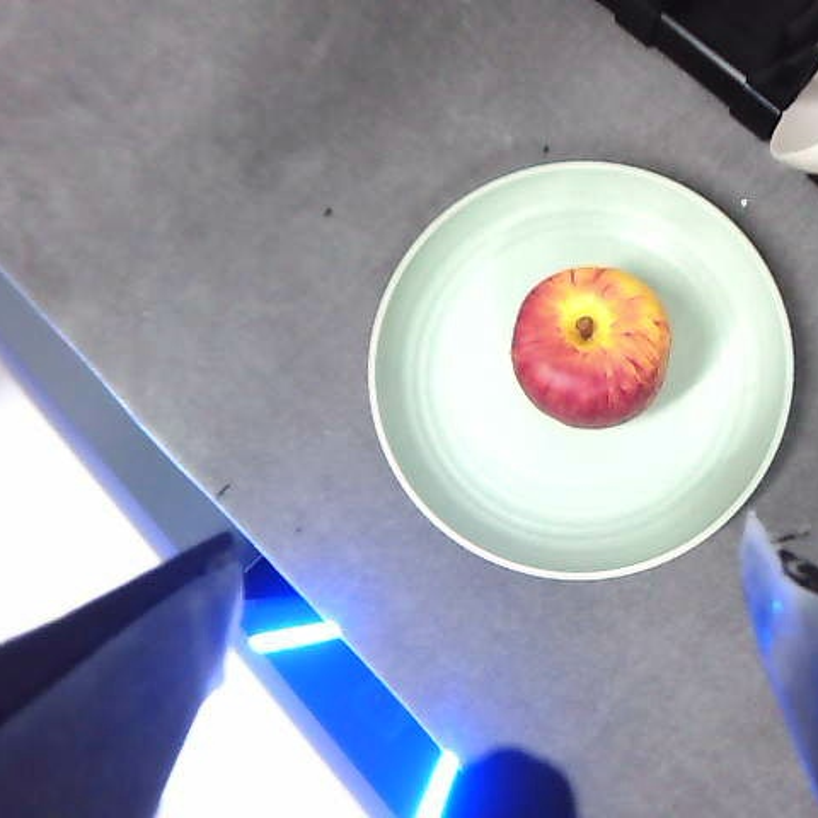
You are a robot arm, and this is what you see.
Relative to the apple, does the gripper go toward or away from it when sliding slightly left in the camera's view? away from
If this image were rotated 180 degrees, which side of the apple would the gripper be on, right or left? right
